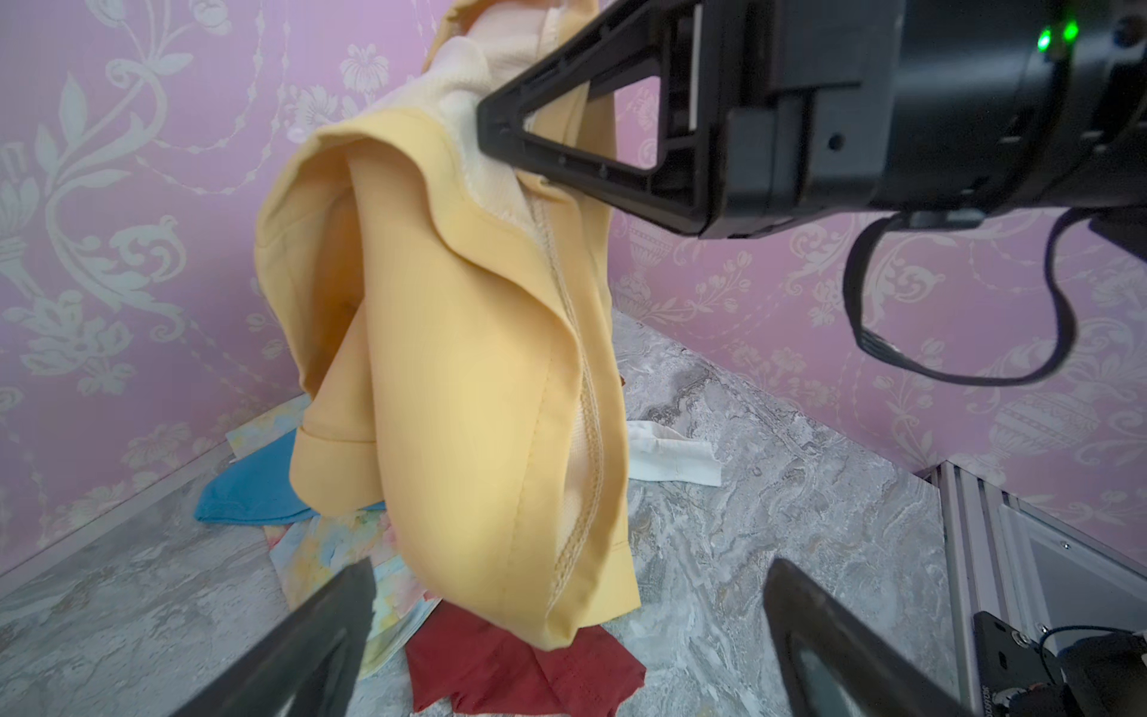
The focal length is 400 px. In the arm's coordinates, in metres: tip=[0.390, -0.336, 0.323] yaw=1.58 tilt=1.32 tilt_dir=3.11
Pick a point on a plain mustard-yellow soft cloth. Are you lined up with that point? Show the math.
Plain mustard-yellow soft cloth: pixel (432, 260)
Spot straight below the gripper: (541, 646)
Offset right in the picture ~ -0.045 m
Offset up in the picture ~ 0.070 m
Picture right, in the arm's axes = (cos(yaw), sin(yaw)) = (cos(1.58), sin(1.58)) = (-0.009, 1.000)
Picture up, in the arm's axes = (-sin(yaw), cos(yaw)) = (-1.000, -0.009)
Move = offset right * picture right + offset up * picture up = -0.045 * (-0.009, 1.000) + 0.070 * (-1.000, -0.009) = (-0.070, -0.046) m
New position = tip + move = (0.390, -0.336) + (-0.070, -0.046) = (0.320, -0.382) m
Length of the move = sqrt((-0.070)**2 + (-0.046)**2) = 0.084 m
Lined up (within 0.02 m)? 0.084 >= 0.02, so no
